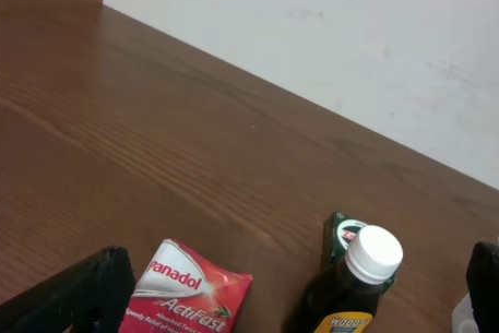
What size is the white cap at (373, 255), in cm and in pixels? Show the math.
Real size ~ 3.4 cm
Edge pixels: (357, 277), (390, 233)
Size in the image = sqrt((390 - 357)**2 + (277 - 233)**2) = 55 px
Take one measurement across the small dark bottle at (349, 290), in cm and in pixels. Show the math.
Real size ~ 3.9 cm
Edge pixels: (321, 273), (376, 307)
Size in the image = sqrt((376 - 321)**2 + (307 - 273)**2) = 65 px
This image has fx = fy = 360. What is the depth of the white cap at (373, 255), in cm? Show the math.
Depth = focal length * real size / size in the image = 360 * 3.4 / 55 = 22.3 cm
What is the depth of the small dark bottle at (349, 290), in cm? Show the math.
Depth = focal length * real size / size in the image = 360 * 3.9 / 65 = 21.6 cm
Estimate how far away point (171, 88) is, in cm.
50.2
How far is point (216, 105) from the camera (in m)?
0.51
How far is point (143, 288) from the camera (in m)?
0.21
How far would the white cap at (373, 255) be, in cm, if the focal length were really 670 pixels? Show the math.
Depth = focal length * real size / size in the image = 670 * 3.4 / 55 = 41.4 cm
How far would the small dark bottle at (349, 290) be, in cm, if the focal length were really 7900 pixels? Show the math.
Depth = focal length * real size / size in the image = 7900 * 3.9 / 65 = 474.0 cm
